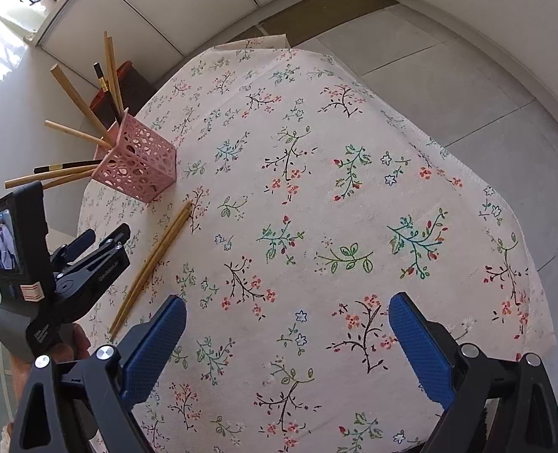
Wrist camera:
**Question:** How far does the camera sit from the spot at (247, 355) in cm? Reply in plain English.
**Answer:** 19.9 centimeters from the camera.

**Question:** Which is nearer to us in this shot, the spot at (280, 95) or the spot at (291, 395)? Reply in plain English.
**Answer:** Closer: the spot at (291, 395)

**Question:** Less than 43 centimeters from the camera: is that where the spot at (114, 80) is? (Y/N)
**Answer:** Y

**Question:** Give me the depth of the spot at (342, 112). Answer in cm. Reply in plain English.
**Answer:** The camera is 23.0 centimeters from the spot at (342, 112).

